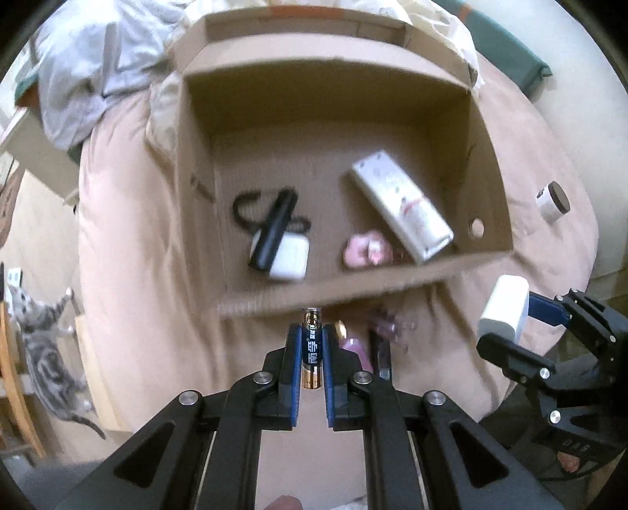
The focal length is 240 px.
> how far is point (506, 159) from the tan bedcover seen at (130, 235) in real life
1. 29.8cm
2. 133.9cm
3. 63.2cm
3
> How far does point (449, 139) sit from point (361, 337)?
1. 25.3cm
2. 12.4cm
1
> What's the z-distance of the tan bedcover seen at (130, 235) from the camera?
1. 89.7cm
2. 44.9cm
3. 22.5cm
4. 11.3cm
3
